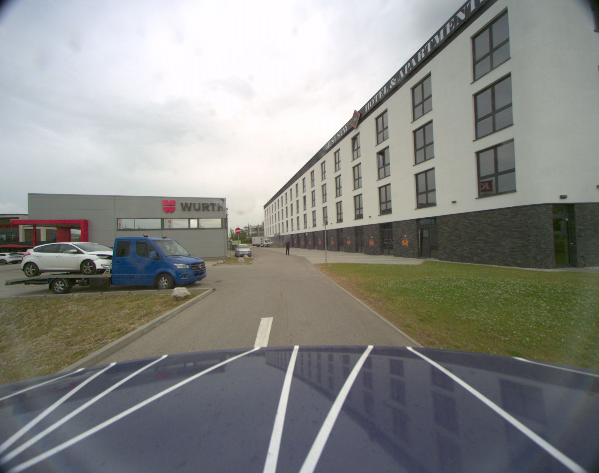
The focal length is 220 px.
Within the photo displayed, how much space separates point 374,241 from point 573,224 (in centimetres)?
1177

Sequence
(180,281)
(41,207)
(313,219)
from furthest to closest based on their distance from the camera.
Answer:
(313,219)
(41,207)
(180,281)

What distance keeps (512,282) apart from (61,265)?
17.2 meters

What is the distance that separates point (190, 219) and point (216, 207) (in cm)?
298

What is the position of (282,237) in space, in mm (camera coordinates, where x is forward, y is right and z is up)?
(56158, -4501, -293)

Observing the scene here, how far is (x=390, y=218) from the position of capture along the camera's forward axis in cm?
1846

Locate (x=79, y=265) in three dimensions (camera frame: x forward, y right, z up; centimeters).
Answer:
(890, -906, -120)

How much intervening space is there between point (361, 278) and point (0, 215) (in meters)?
73.8

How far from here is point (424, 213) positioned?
1523cm

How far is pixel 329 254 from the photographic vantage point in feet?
79.6

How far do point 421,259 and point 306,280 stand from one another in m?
10.1

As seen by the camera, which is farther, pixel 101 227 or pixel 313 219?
pixel 313 219

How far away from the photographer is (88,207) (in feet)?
66.5

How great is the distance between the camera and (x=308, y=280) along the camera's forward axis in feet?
32.7

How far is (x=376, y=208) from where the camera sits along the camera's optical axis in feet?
65.9

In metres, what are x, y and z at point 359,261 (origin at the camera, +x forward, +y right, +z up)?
(16.65, 4.52, -1.87)

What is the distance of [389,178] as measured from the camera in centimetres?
1839

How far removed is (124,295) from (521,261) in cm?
1740

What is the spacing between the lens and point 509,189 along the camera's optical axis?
36.0ft

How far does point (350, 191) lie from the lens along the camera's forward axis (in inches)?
952

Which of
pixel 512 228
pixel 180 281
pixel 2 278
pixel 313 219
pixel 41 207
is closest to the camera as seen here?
pixel 180 281

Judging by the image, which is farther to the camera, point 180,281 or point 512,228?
point 512,228

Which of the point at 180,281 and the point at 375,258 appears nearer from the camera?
the point at 180,281
